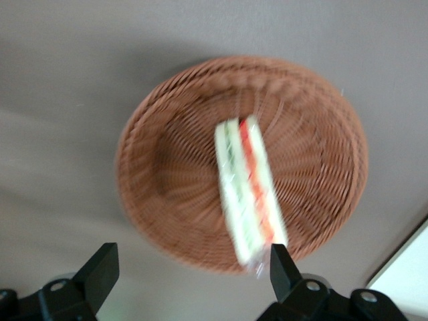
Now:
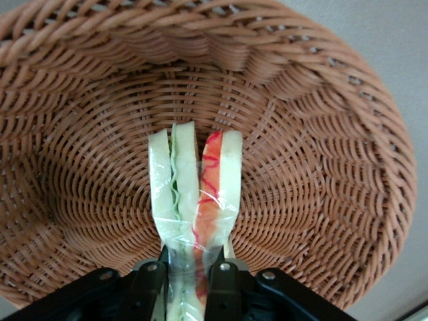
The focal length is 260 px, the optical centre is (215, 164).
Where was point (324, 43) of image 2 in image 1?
[300, 72]
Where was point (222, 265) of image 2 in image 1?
on the gripper
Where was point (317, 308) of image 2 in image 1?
on the gripper
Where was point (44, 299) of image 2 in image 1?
on the gripper
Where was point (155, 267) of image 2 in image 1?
on the gripper
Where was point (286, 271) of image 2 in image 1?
[307, 207]
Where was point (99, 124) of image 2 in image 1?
[190, 126]
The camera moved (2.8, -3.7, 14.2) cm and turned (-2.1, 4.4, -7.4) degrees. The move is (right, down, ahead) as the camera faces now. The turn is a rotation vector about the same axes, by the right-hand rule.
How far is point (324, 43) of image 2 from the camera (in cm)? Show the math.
In image 1: (300, 72)
Lens distortion: small
Corrected for the turn = (300, 72) rotated by (2.1, -4.4, 7.4) degrees = (291, 74)
Disparity in x = 291 − 324 = -33 px
Pixels from centre = 291 − 215 = 76 px
Depth = (focal length × move right − pixels from centre × move ahead) / disparity = (260 × 2.8 − 76 × 14.2) / (-33) = (728 − 1079.2) / (-33) = -351.2 / (-33) = 10.6 cm
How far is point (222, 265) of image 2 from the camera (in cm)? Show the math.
In image 1: it moves with the camera, so can't triangulate
Estimated depth ≈ 11.9 cm
